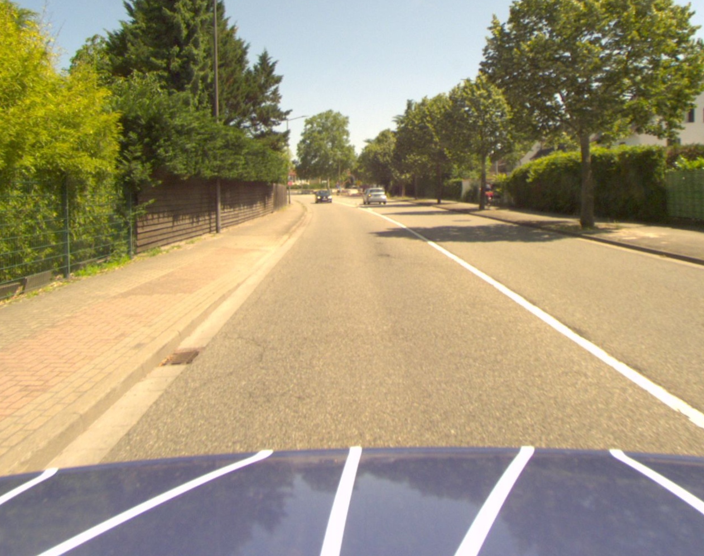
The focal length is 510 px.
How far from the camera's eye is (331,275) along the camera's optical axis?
9.83 meters

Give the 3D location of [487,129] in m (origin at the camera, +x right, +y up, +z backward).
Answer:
(7.06, 7.73, -25.46)

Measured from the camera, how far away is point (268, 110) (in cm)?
2888

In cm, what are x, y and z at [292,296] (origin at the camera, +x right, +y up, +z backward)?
(-94, -25, -815)

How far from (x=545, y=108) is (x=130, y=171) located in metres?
13.4

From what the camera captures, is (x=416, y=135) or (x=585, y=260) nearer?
(x=585, y=260)

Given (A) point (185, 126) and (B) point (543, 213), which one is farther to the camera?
(B) point (543, 213)

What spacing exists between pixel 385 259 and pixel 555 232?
264 inches

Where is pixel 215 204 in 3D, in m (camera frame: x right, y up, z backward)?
(-4.67, 2.57, -17.26)

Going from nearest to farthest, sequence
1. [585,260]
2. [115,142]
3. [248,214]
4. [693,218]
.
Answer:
[115,142] < [585,260] < [693,218] < [248,214]

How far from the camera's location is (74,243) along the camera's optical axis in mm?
9026

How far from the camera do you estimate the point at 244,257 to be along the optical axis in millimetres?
12610

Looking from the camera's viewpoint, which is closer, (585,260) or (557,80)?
(585,260)

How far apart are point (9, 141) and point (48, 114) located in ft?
4.10

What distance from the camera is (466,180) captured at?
44.9 m

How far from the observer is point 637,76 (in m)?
12.4

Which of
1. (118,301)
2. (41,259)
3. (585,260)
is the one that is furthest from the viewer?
(585,260)

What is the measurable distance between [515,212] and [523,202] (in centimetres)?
305

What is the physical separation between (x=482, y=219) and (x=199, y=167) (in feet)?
45.2

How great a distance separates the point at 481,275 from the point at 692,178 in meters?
9.88

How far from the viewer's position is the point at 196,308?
286 inches

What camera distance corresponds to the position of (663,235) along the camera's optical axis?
45.4 feet

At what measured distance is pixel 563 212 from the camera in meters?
23.2
